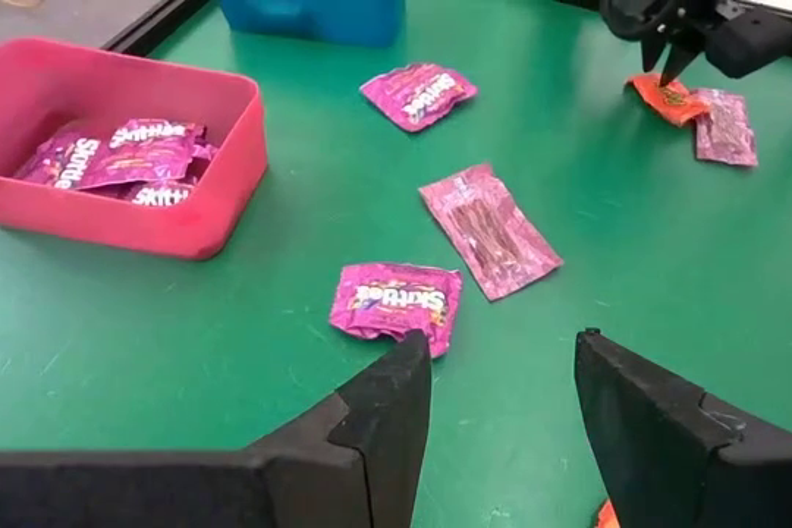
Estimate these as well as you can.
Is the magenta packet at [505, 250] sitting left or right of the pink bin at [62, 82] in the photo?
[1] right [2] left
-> 1
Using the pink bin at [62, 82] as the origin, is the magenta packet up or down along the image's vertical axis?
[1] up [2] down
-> 2
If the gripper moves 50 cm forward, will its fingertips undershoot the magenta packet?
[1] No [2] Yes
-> 1
